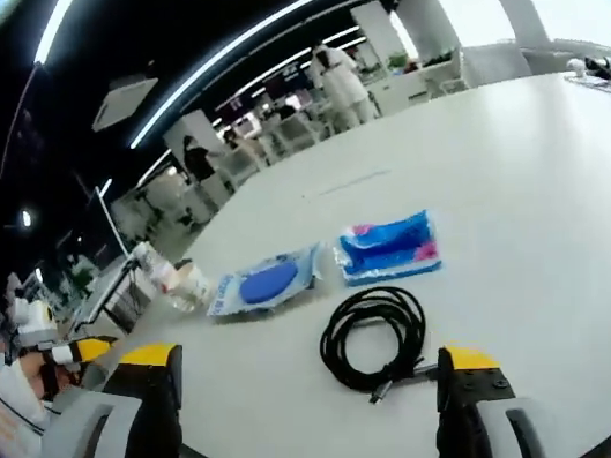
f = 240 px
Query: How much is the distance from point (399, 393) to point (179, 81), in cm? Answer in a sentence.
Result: The straight-line distance between point (399, 393) and point (179, 81) is 455.4 cm.
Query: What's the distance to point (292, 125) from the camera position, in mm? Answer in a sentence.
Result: From the lens, point (292, 125) is about 2721 mm away.
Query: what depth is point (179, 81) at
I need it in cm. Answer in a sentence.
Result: The distance between the lens and point (179, 81) is 315.9 cm.
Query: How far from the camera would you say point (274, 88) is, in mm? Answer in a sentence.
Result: Point (274, 88) is at a depth of 3070 mm.
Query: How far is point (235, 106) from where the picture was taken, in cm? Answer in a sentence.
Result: Along the camera's viewing axis, point (235, 106) is 335.8 cm out.
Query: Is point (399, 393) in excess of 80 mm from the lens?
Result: Yes.
